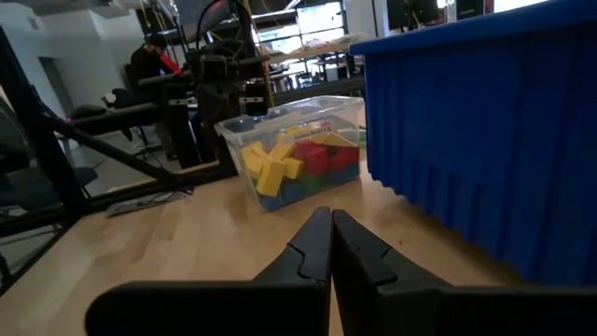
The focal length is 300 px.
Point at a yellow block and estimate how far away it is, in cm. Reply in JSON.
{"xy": [274, 167], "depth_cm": 52.8}
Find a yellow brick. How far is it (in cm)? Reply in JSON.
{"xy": [334, 140], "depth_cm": 57.0}
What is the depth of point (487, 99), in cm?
24.0
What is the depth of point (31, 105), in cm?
61.5
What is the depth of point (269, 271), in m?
0.062
